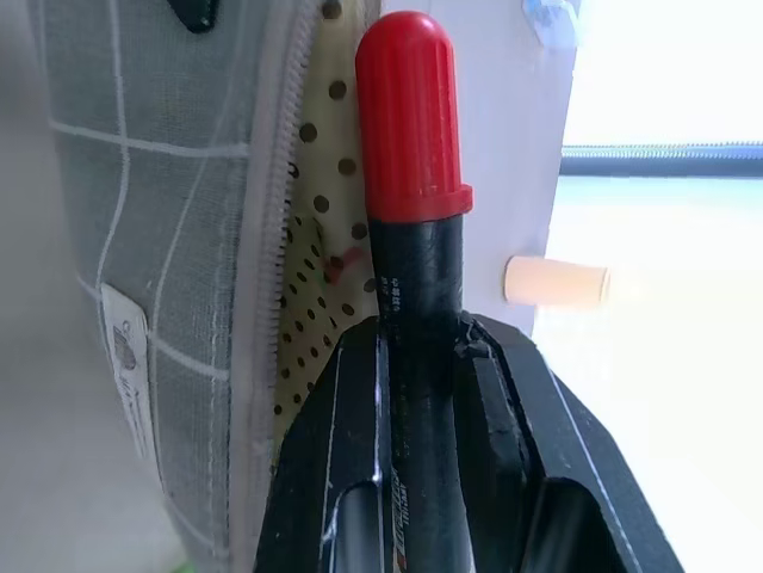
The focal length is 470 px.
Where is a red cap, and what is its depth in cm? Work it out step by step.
Position in the image: (405, 180)
Edges: (360, 121), (456, 113)
Apparent span = √((456 − 360)² + (121 − 113)²) = 96 px
Real span ≈ 1.7 cm
Depth = focal length × real span / apparent span = 470 × 1.7 / 96 = 8.3 cm
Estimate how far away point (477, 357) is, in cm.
7.9
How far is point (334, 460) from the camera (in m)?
0.06
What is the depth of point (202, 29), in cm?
8.3
